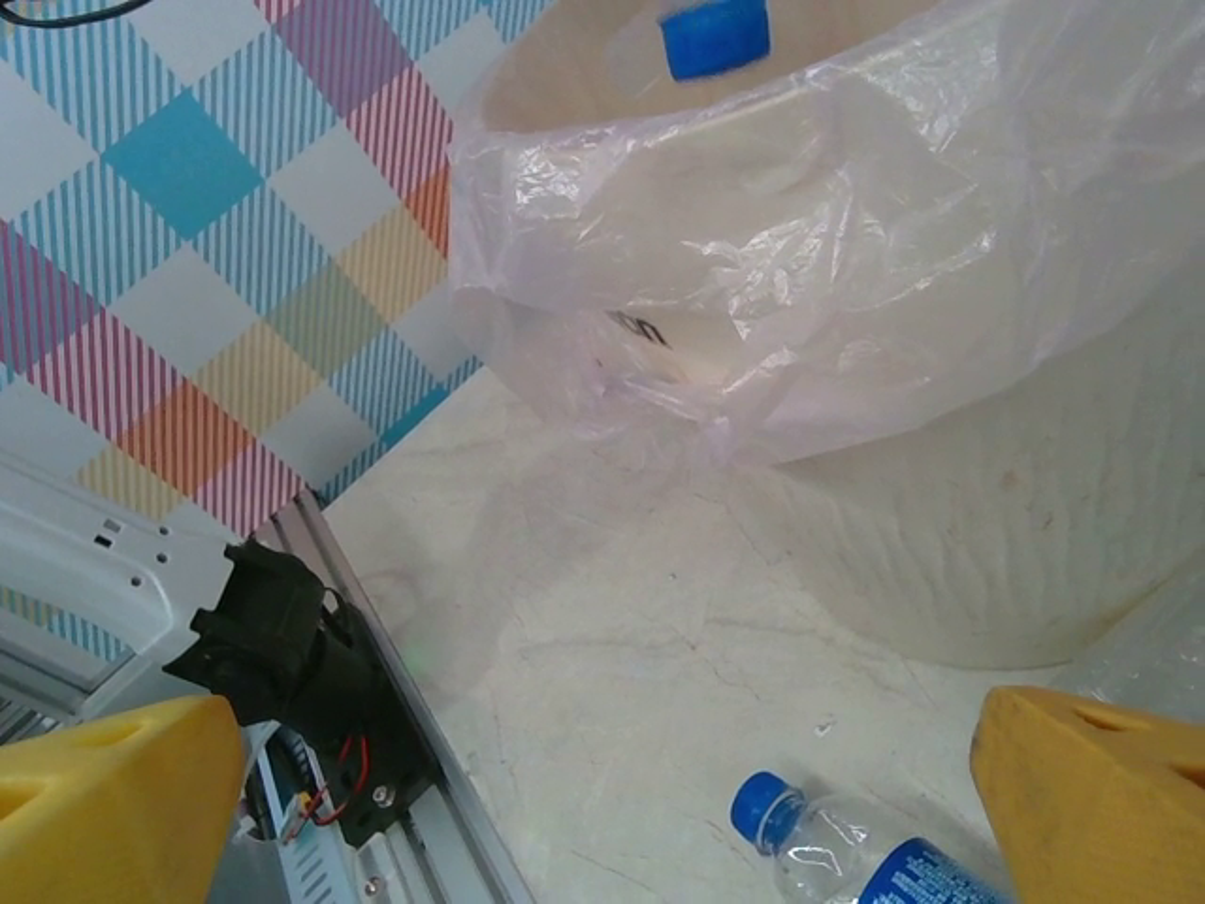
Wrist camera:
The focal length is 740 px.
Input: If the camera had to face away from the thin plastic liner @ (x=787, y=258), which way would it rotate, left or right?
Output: left
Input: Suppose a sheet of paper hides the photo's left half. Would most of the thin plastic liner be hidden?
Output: no
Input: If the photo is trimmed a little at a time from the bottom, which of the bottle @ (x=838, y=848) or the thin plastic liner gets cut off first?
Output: the bottle
